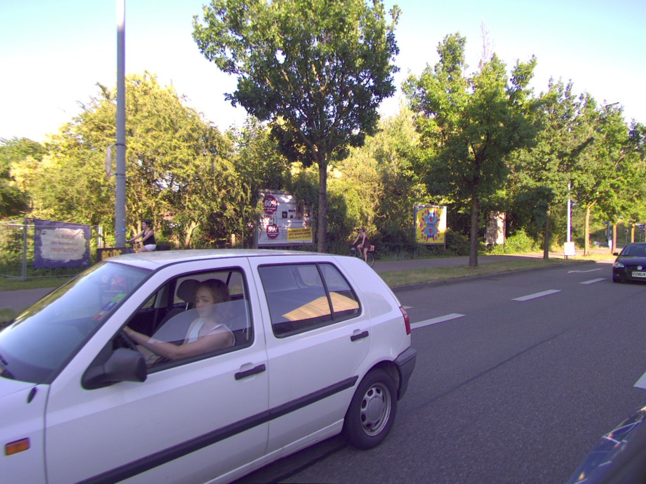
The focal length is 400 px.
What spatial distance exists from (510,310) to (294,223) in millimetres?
14300

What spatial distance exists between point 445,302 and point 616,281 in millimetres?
8601

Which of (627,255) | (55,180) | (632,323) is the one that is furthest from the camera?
(627,255)

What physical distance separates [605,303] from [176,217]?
49.5ft

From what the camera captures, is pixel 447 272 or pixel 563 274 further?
pixel 563 274

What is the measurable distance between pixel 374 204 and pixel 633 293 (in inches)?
575

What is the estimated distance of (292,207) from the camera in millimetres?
21389

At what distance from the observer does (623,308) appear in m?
8.94

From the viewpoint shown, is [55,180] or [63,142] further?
[63,142]

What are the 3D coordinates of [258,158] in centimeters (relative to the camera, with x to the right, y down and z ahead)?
(-310, -385, 1891)

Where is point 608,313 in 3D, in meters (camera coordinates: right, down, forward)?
(5.51, 1.34, 8.23)

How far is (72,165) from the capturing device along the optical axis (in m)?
13.7

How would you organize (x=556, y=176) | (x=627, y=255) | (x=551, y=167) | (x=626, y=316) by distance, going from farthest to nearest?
(x=551, y=167) > (x=556, y=176) > (x=627, y=255) > (x=626, y=316)

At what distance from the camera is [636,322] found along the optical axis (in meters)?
7.45

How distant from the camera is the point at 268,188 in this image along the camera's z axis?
20343 mm

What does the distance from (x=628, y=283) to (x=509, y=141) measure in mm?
5981

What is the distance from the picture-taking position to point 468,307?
28.9 feet

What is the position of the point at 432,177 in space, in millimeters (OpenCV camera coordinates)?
(4807, -2767, 18124)

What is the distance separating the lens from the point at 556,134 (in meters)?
25.5

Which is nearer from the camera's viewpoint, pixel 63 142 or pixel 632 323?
pixel 632 323

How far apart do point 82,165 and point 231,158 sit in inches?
229

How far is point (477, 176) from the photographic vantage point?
18402 mm

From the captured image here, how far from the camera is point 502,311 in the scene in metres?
8.51
